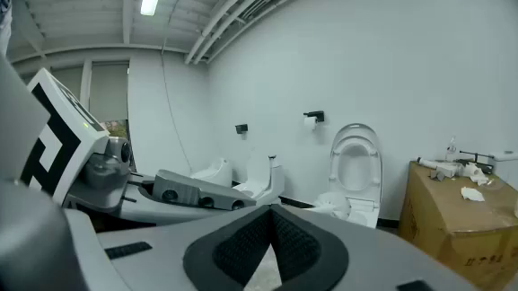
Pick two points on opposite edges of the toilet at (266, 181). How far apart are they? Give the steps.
Actual size ≈ 46.5 cm
Opposite edges: (247, 170), (283, 190)
Size in the image = √((283 − 247)² + (190 − 170)²) = 41 px
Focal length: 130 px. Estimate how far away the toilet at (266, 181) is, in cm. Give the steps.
Distance from the camera = focal length × actual size ÷ size in the image = 130 × 46.5 ÷ 41 = 147.4 cm
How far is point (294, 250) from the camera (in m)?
0.070
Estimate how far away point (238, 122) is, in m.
2.149
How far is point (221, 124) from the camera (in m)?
2.519
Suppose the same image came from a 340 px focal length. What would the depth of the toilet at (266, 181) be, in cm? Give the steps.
Distance from the camera = focal length × actual size ÷ size in the image = 340 × 46.5 ÷ 41 = 385.6 cm
